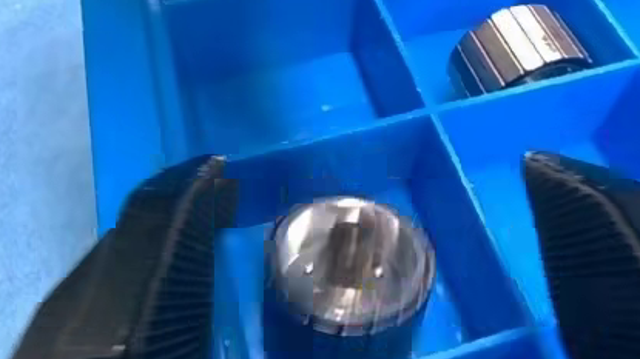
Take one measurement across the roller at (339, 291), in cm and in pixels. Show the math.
Real size ≈ 3.3 cm
Endpoints: (266, 291), (429, 291)
Apparent size = 429 - 266 = 163 px
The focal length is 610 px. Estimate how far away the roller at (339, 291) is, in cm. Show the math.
Distance from the camera = focal length * real size / apparent size = 610 * 3.3 / 163 = 12.3 cm
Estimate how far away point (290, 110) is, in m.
0.18
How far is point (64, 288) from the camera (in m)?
0.07
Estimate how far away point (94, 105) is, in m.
0.12
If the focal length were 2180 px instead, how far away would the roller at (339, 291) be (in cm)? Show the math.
Distance from the camera = focal length * real size / apparent size = 2180 * 3.3 / 163 = 44.1 cm
